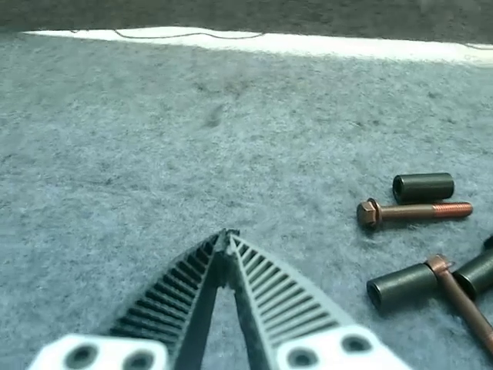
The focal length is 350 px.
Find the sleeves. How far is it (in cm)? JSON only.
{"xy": [423, 187], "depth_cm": 22.9}
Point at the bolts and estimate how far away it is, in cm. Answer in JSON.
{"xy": [416, 210], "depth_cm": 22.5}
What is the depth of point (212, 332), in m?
0.195
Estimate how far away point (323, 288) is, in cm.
20.7
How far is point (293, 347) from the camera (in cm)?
7.5
